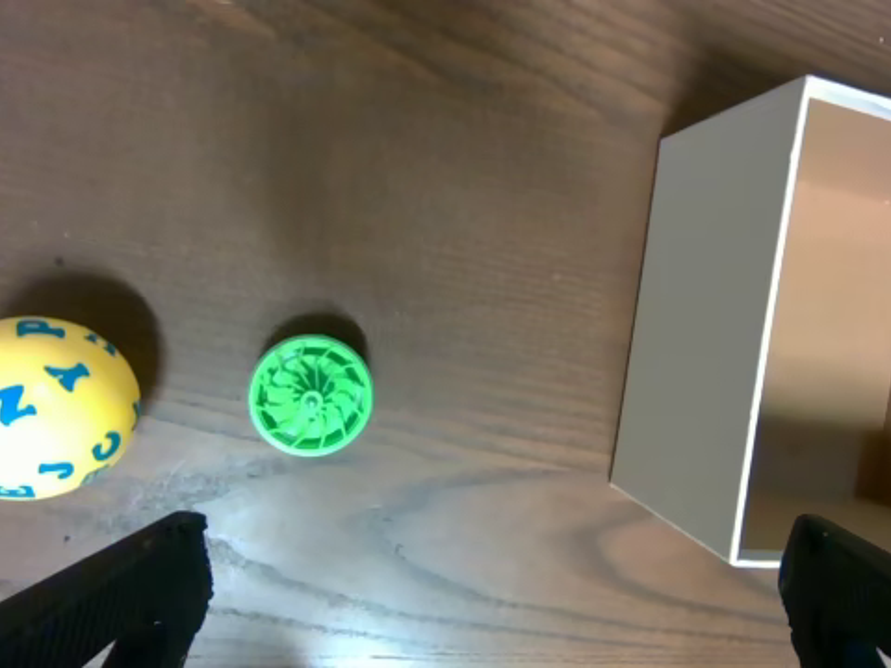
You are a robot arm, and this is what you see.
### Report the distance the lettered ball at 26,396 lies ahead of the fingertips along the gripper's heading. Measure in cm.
Roughly 9.3 cm.

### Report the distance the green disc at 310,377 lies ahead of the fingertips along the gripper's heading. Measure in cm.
Roughly 14.9 cm.

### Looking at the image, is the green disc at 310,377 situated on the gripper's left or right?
Left.

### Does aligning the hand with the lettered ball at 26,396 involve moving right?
No.

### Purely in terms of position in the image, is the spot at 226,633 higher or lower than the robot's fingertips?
Lower.

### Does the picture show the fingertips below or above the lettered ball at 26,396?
Below.

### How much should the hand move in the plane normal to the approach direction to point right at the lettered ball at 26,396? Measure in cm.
Left: 14.8 cm, then down: 3.0 cm.

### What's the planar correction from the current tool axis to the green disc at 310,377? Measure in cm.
Left: 7.4 cm, then down: 5.5 cm.

